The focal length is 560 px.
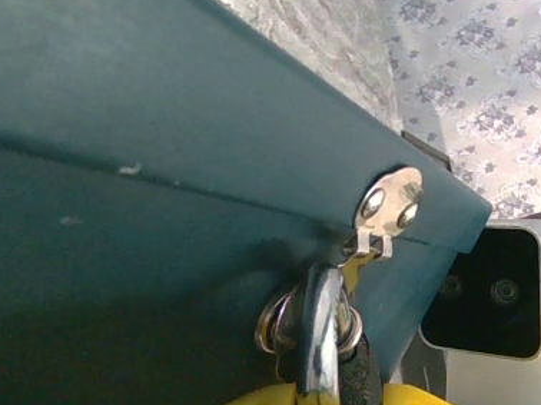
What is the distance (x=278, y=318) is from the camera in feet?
0.304

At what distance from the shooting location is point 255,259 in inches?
3.29

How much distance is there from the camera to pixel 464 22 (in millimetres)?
716

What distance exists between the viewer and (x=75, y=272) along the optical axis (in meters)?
0.063

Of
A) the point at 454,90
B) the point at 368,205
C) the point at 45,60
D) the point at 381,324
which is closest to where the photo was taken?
the point at 45,60

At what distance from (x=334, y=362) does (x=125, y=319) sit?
0.089ft

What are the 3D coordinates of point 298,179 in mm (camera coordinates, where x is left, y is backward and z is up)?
(-4, -78, 3)

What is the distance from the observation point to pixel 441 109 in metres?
0.729

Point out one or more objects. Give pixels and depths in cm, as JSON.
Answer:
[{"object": "padlock", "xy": [358, 398], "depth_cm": 7.7}]

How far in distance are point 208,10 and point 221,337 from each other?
5.1 centimetres

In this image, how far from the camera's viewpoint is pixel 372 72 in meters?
0.598

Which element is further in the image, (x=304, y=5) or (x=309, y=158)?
(x=304, y=5)

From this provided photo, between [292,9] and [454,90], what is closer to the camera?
[292,9]

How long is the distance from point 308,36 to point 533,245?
33.7 centimetres

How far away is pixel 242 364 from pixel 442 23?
0.726 metres

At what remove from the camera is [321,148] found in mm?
78

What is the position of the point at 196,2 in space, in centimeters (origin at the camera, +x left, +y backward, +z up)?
(0.7, -5.5, 1.9)

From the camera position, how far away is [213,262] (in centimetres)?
7.7
